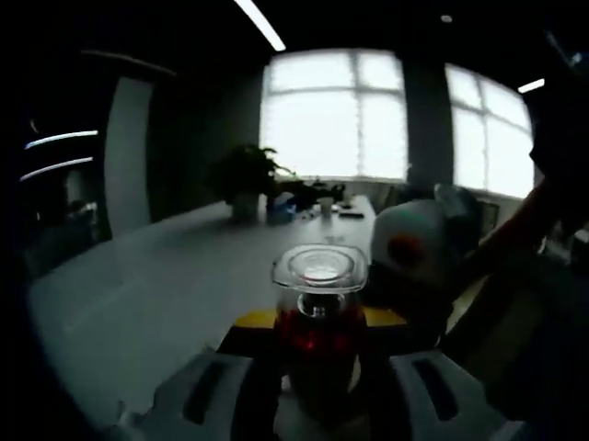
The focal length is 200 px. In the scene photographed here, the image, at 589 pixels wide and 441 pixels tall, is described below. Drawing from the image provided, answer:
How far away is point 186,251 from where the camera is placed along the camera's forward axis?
0.488 m

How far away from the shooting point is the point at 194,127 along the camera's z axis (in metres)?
2.045

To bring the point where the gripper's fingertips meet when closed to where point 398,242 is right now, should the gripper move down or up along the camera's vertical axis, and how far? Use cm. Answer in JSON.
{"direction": "up", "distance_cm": 4.0}

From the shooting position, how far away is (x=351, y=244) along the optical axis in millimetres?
546

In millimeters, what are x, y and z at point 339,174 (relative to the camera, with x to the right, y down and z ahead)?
(291, -583, 2103)

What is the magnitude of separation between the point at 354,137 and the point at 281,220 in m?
1.616

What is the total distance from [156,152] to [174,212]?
1.022m

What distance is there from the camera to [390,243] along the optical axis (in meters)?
0.126

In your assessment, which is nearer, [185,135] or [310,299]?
[310,299]

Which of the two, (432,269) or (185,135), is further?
(185,135)

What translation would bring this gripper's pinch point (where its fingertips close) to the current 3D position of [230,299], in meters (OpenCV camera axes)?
(-0.139, 0.076, 0.174)

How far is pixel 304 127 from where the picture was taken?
2029mm

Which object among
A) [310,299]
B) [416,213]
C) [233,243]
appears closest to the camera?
[310,299]

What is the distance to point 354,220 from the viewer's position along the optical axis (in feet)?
2.643

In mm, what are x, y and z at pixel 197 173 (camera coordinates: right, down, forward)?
(-1530, -709, 2195)

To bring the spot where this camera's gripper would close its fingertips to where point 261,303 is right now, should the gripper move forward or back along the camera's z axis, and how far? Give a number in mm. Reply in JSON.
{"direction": "forward", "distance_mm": 172}

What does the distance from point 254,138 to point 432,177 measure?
2.116 m

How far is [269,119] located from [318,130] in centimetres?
63.3

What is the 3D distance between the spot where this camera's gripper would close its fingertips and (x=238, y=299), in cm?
22.8

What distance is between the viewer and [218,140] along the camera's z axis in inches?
82.04

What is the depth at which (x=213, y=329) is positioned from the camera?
22.6 cm

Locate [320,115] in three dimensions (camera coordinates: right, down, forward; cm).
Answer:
(8.9, -126.6, 196.3)

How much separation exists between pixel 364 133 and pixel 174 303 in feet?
7.195

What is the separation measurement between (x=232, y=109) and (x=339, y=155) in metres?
1.471

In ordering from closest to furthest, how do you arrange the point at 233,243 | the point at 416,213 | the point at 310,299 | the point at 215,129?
the point at 310,299 < the point at 416,213 < the point at 233,243 < the point at 215,129

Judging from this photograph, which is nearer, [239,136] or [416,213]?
[416,213]

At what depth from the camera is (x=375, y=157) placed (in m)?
1.981
